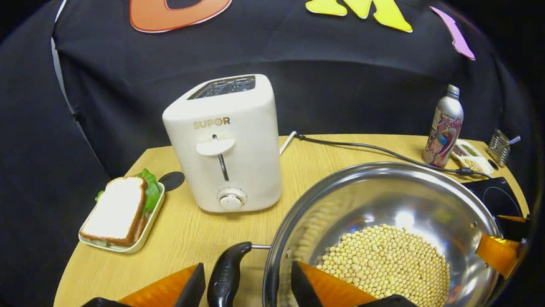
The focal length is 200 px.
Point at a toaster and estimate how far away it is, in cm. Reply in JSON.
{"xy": [223, 142], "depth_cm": 18.5}
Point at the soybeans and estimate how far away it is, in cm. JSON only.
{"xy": [387, 267], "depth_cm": 15.0}
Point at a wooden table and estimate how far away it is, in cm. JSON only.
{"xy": [179, 236], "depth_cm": 24.4}
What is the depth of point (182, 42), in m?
0.34
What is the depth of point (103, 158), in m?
0.52
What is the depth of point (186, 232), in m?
0.25
